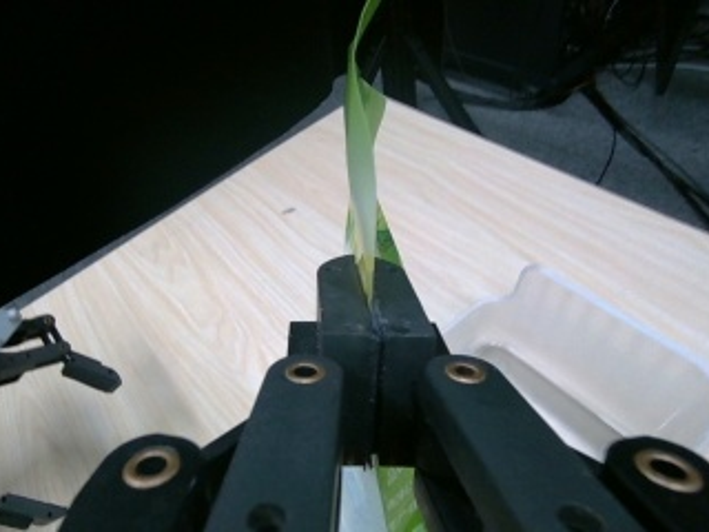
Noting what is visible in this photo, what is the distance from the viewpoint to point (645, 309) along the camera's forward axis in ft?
1.273

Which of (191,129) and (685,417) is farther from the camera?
(191,129)

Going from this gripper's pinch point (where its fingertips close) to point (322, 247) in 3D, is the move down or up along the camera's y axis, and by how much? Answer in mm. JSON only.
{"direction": "up", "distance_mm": 25}

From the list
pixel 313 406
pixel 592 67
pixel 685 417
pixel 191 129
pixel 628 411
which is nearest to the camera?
pixel 313 406

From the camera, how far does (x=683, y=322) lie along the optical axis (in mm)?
377

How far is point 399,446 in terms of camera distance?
8.3 centimetres

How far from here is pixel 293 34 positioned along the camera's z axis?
115.3 centimetres

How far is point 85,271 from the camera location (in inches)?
19.89

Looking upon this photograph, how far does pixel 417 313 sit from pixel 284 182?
1.594ft

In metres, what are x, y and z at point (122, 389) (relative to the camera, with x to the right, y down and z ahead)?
(-0.201, 0.107, 0.401)

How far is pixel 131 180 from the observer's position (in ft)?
3.070

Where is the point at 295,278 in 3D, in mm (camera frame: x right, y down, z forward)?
(-57, 12, 456)

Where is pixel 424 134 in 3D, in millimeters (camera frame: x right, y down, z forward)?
(81, -155, 575)

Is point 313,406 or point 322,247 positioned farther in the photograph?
point 322,247

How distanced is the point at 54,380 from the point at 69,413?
0.146ft

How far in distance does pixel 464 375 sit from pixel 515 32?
1628 mm

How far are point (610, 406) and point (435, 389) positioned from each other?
1.026 feet

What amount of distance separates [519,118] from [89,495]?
1.718 meters

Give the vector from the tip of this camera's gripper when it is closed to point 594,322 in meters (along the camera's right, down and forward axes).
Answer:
(0.145, 0.028, 0.189)

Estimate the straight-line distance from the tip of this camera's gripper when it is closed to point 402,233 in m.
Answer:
0.366

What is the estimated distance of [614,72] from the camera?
1.661 metres

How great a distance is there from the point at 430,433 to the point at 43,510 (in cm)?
29.3

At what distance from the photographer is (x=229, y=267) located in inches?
18.86

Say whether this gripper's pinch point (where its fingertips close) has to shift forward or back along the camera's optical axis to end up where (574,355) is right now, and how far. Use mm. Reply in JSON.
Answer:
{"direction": "forward", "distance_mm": 221}

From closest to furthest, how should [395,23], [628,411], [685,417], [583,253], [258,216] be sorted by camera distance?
[685,417] → [628,411] → [583,253] → [258,216] → [395,23]

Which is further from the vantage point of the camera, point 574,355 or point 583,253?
point 583,253

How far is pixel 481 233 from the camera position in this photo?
1.512 ft
